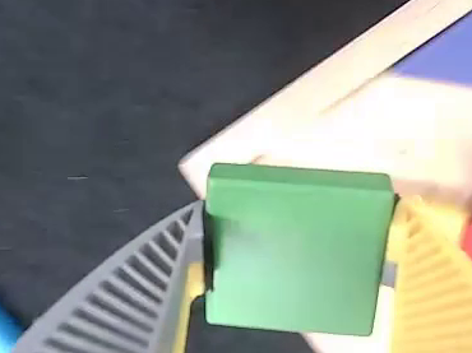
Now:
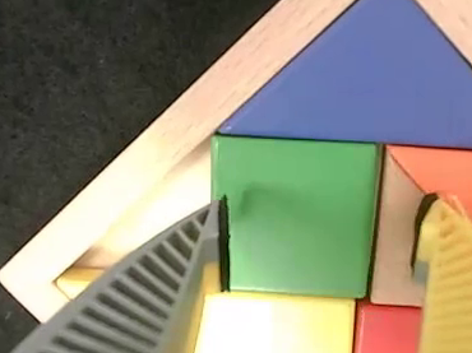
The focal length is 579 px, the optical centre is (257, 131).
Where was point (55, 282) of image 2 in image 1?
hidden
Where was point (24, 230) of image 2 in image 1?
[202, 126]
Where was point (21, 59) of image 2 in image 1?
out of view
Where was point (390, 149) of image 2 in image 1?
out of view
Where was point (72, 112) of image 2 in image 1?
[262, 37]
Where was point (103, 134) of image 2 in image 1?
[284, 58]
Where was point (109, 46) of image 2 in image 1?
out of view
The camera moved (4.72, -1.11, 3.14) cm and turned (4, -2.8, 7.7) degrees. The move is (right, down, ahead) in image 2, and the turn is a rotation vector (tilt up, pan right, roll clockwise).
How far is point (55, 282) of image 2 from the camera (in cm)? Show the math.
In image 1: hidden, so can't triangulate
Depth by eye ≈ 13.5 cm
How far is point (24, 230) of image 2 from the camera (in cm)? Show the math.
In image 1: (202, 126)
Lens distortion: small
Without the rotation = (202, 126) rotated by (-4, 2.8, -7.7) degrees = (233, 172)
Disparity in x = 233 − 24 = 209 px
Pixels from centre = 233 − 257 = -24 px
Depth = (focal length × move right − pixels from centre × move ahead) ÷ disparity = (579 × 4.72 − (-24) × 3.14) ÷ 209 = (2732.88 − (-75.36)) ÷ 209 = 2808.24 ÷ 209 = 13.4 cm
